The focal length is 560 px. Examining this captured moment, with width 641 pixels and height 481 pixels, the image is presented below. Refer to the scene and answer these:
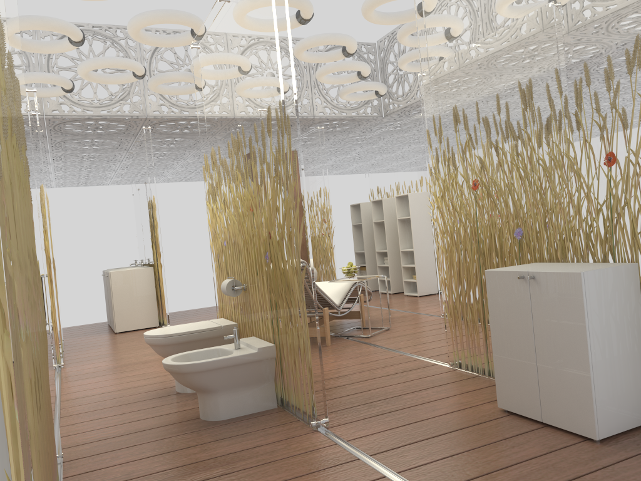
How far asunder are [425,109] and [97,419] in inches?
114

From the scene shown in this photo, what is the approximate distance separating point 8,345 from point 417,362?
328 cm

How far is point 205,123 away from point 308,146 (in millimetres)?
4426

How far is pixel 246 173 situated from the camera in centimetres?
343

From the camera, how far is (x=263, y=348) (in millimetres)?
3186

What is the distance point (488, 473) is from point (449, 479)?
0.16 m

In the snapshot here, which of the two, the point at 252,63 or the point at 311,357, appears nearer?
the point at 311,357

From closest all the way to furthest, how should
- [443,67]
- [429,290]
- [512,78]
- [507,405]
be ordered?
[507,405] → [512,78] → [443,67] → [429,290]

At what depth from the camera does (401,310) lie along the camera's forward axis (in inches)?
265

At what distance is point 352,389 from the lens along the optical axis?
3.50 meters

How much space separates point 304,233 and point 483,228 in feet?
3.87

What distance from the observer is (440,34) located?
357 cm

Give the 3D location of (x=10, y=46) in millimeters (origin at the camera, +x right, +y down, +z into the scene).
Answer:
(-1017, -639, 1824)

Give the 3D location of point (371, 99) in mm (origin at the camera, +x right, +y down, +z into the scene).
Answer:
(779, -2155, 8477)

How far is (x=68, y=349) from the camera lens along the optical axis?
6.19 meters

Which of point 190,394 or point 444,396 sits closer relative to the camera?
point 444,396

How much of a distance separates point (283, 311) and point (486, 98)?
171cm

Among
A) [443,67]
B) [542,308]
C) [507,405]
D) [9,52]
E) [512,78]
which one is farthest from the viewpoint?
[443,67]

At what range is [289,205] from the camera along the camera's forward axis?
2.84 metres

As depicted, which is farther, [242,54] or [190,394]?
[190,394]

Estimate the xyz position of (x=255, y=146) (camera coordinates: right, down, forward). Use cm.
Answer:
(-38, -55, 324)

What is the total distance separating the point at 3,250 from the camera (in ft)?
3.66

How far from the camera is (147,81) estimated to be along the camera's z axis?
7466 millimetres
